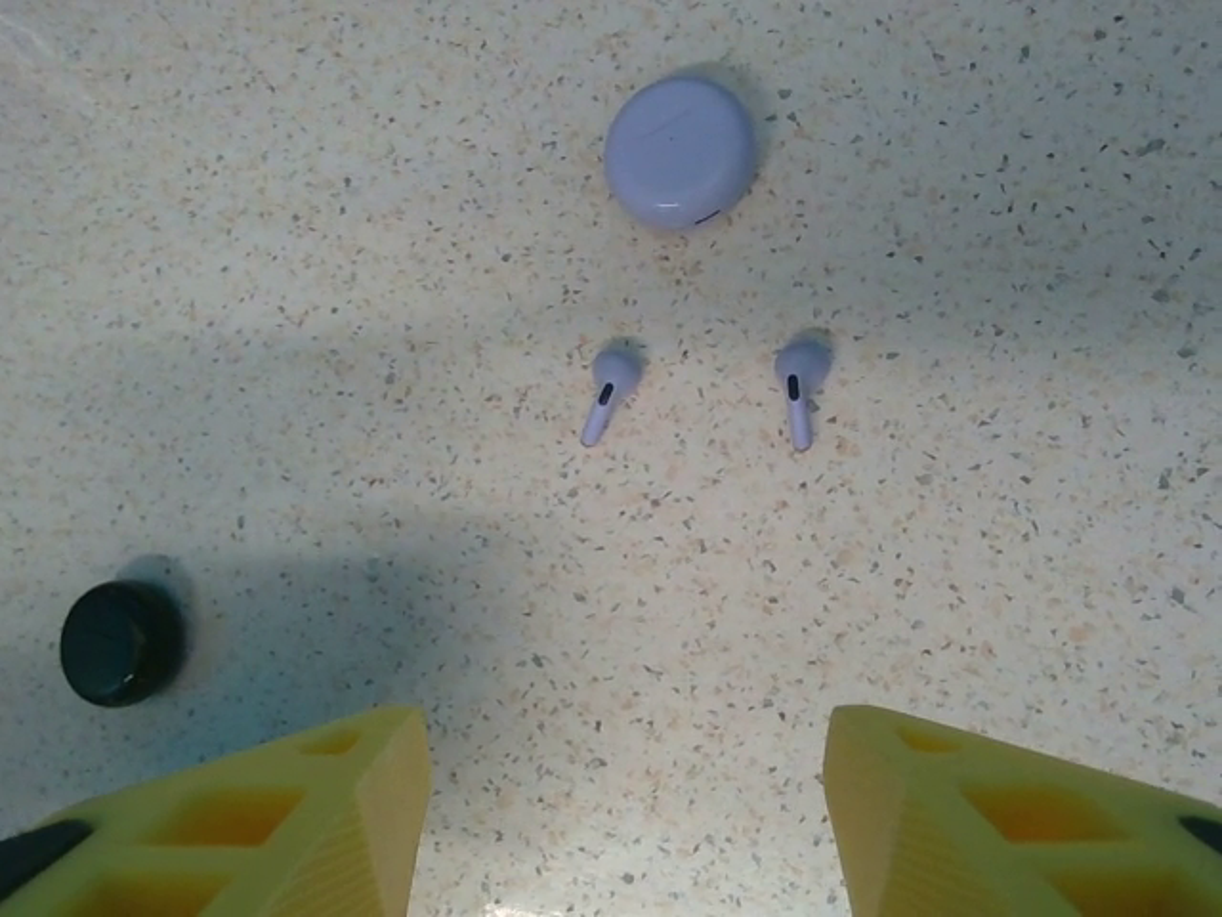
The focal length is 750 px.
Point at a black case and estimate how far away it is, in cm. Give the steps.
Position in the image: (121, 640)
Opposite edges: (60, 643), (184, 643)
Span in pixels = 184 - 60 = 124 px
Physical span: about 4.6 cm
Distance = focal length * physical span / span in pixels = 750 * 4.6 / 124 = 27.8 cm
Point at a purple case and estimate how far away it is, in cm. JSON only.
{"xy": [680, 149], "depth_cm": 23.5}
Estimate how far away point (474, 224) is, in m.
0.28
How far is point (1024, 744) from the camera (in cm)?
21.0
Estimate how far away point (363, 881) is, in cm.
7.4
